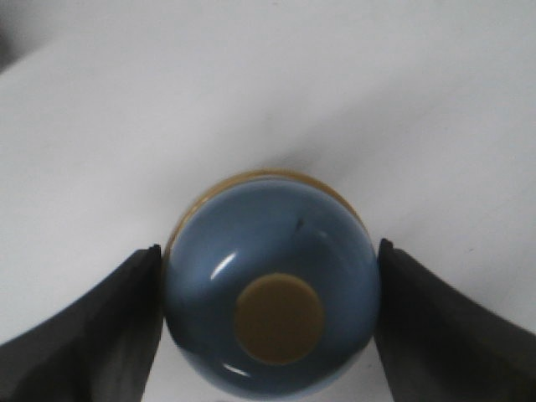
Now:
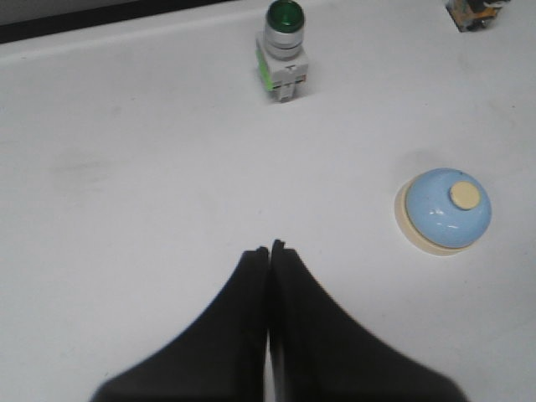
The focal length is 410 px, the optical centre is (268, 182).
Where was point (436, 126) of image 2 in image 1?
[300, 49]
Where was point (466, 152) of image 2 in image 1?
[360, 88]
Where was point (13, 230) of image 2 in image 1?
out of view
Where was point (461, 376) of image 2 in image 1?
out of view
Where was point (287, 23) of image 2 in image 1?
out of view
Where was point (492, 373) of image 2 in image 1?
out of view
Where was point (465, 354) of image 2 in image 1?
out of view
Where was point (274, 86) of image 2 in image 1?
out of view
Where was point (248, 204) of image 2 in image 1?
out of view
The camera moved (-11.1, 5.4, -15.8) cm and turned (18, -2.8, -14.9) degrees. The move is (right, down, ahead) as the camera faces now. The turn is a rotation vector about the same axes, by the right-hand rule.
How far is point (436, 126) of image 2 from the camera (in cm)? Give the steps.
In image 1: (300, 49)
Lens distortion: small
With the camera's turn undone = (300, 49) rotated by (-18, 2.8, 14.9) degrees = (334, 195)
Shift in x = 334 − 436 = -102 px
Pixels from centre = 334 − 268 = 66 px
Depth = (focal length × move right − pixels from centre × move ahead) / shift = (410 × (-11.1) − 66 × (-15.8)) / (-102) = (-4551 − (-1042.8)) / (-102) = -3508.2 / (-102) = 34.4 cm
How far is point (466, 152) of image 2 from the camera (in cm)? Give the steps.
In image 1: (360, 88)
Lens distortion: small
With the camera's turn undone = (360, 88) rotated by (-18, 2.8, 14.9) degrees = (384, 246)
Shift in y = 246 − 152 = 94 px
Pixels from centre = 246 − 182 = 64 px
Depth = (focal length × move down − pixels from centre × move ahead) / shift = (410 × 5.4 − 64 × (-15.8)) / 94 = (2214 − (-1011.2)) / 94 = 3225.2 / 94 = 34.3 cm
